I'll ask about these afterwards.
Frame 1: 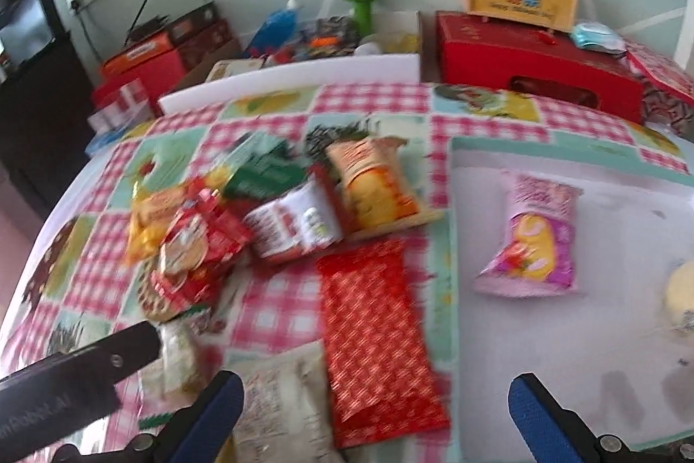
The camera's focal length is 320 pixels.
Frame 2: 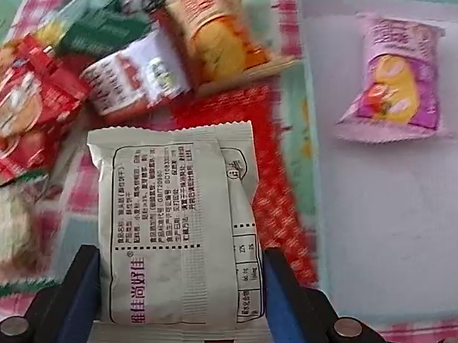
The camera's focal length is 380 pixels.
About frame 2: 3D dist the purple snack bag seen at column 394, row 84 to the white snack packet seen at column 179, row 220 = 0.140 m
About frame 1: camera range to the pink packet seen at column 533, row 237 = 0.169 m
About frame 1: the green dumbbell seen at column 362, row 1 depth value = 0.441 m
